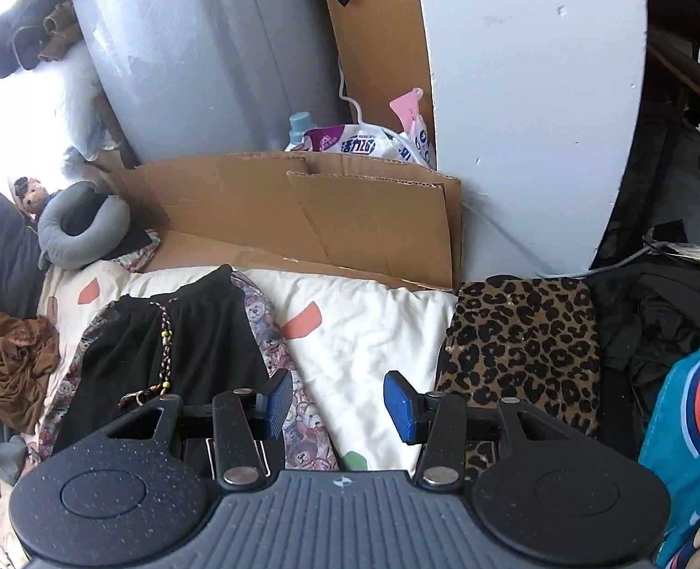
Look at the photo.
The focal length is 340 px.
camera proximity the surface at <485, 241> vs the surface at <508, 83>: surface at <508, 83>
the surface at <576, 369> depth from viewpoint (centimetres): 33.3
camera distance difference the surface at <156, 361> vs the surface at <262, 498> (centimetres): 45.8
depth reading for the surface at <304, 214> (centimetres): 54.5
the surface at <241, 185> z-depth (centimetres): 57.0
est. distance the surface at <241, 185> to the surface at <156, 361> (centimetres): 34.4
